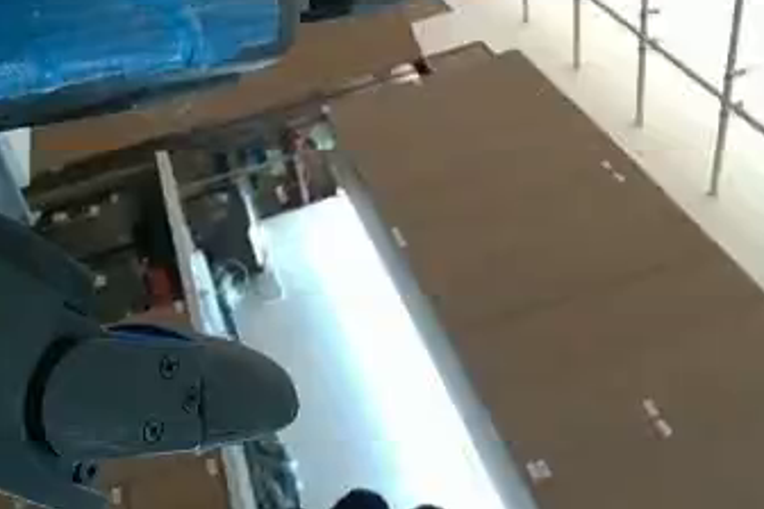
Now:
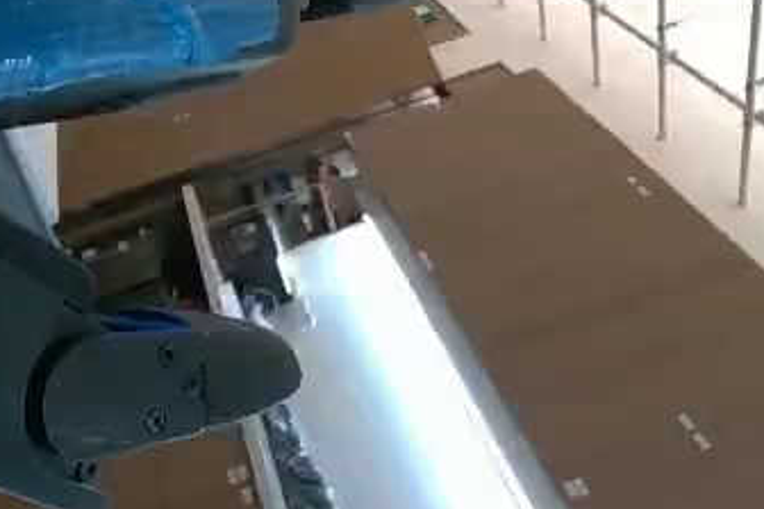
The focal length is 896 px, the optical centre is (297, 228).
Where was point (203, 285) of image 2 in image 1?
[175, 254]
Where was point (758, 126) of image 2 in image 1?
[734, 116]
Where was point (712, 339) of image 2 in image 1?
[679, 327]
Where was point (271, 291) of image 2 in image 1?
[242, 262]
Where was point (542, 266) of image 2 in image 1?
[514, 248]
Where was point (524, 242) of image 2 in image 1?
[497, 222]
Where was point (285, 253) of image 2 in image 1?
[257, 224]
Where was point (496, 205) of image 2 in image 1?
[472, 185]
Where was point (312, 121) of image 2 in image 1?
[290, 93]
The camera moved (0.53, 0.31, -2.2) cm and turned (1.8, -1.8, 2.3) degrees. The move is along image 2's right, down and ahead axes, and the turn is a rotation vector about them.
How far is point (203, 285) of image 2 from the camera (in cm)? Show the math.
In image 1: (175, 254)
Lens distortion: small
Without the rotation = (175, 254) rotated by (-1.8, 1.8, -2.3) degrees = (205, 286)
Shift in x = 205 − 203 = 2 px, too small to triangulate
Estimated depth ≈ 339.9 cm
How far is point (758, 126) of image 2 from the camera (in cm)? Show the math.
In image 1: (734, 116)
Lens distortion: small
Without the rotation = (734, 116) rotated by (-1.8, 1.8, -2.3) degrees = (763, 125)
Shift in x = 763 − 758 = 5 px, too small to triangulate
Estimated depth ≈ 345.6 cm
